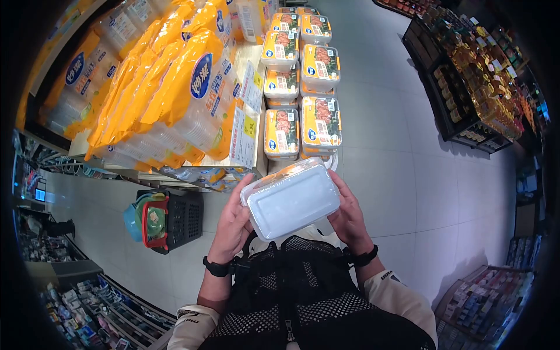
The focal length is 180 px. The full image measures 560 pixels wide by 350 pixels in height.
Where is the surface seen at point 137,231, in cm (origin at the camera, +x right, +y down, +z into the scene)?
(-81.4, 31.7, 71.6)

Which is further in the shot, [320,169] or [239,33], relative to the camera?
[239,33]

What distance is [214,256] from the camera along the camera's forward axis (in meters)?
0.315

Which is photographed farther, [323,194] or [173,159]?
[173,159]

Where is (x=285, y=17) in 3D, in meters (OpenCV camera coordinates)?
(0.008, -0.650, 0.530)

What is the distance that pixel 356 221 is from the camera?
31.8cm

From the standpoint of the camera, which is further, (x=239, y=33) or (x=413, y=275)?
(x=413, y=275)

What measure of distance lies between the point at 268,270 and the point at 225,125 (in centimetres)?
37.9

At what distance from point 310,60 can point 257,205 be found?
1.521 feet

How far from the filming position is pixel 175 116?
0.888 ft

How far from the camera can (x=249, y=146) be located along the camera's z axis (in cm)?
47.0

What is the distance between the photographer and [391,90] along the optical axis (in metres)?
1.623

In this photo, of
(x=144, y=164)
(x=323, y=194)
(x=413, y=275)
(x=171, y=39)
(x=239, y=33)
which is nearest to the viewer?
(x=323, y=194)

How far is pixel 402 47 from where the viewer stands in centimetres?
180.7

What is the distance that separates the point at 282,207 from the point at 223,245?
0.142m

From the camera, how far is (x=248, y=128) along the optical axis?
0.465 metres

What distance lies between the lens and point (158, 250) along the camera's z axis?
73.7 cm

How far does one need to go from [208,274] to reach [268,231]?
0.641 feet

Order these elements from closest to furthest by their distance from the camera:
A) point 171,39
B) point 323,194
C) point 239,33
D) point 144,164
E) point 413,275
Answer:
point 323,194, point 171,39, point 144,164, point 239,33, point 413,275

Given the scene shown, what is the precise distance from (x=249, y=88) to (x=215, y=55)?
155mm

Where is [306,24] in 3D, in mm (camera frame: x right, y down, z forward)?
(87, -586, 513)

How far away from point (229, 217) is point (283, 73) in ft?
1.634

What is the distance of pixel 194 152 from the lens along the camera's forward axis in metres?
0.450
